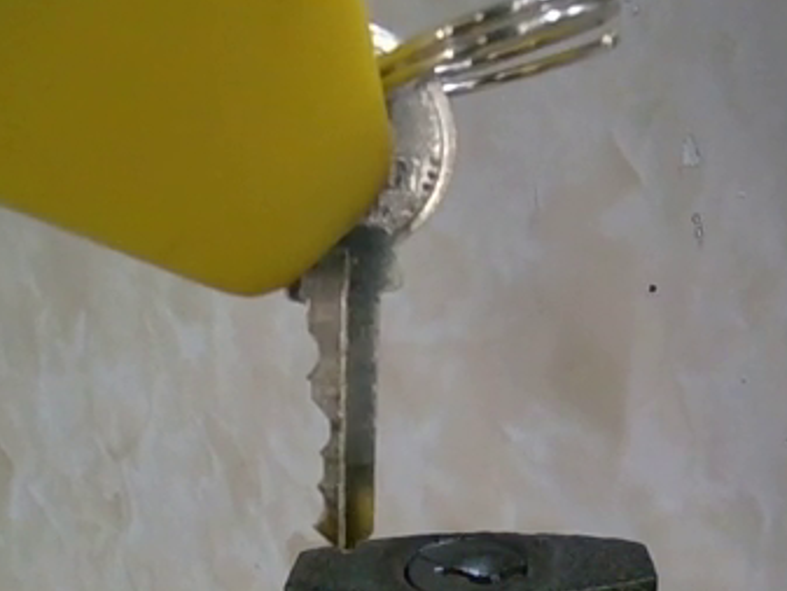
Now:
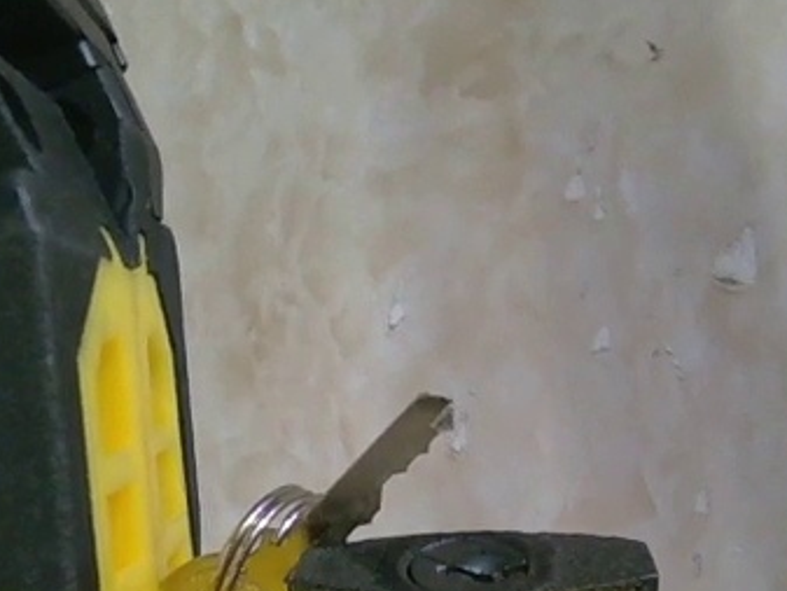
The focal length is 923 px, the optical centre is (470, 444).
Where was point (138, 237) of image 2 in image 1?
moved
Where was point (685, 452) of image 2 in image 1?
[658, 99]
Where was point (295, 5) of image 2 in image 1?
out of view
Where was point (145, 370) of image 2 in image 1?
moved
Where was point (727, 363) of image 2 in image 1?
out of view
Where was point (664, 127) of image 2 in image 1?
out of view
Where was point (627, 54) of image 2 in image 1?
out of view
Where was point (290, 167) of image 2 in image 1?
out of view
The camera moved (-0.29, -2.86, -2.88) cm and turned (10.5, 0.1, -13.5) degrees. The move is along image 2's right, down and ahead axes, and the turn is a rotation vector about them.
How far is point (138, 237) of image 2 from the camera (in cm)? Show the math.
Same point in image 1: it moved, so can't triangulate
Depth by eye: about 8.4 cm
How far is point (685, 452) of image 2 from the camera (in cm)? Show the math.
Same point in image 1: (658, 99)
Lens distortion: small
With the camera's turn undone = (658, 99) rotated by (-10.5, -0.1, 13.5) degrees = (701, 330)
Shift in y = 330 - 452 = -122 px
Pixels from centre = 330 - 444 = -114 px
Depth = (focal length * move down - pixels from centre * move ahead) / shift = (923 * (-2.86) - (-114) * (-2.88)) / (-122) = (-2639.78 - 328.32) / (-122) = -2968.1 / (-122) = 24.3 cm
